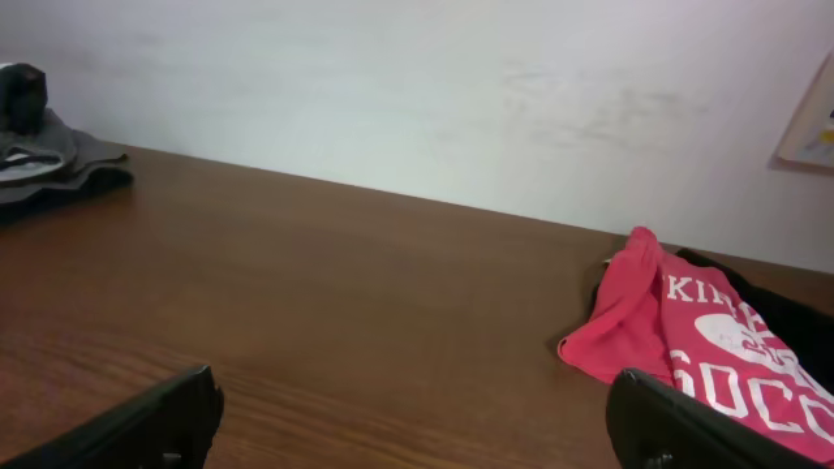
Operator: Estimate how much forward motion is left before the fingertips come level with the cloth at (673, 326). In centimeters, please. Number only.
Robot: 22.7
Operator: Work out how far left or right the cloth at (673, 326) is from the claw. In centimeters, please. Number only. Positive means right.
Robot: 22.3
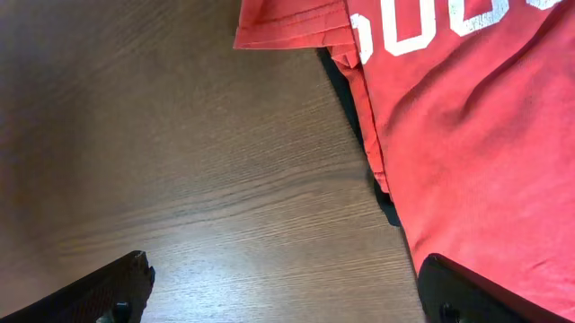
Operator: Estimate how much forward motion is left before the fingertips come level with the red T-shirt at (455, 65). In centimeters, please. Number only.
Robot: 10.1
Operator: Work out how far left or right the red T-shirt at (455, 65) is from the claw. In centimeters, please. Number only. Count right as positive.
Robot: 9.7
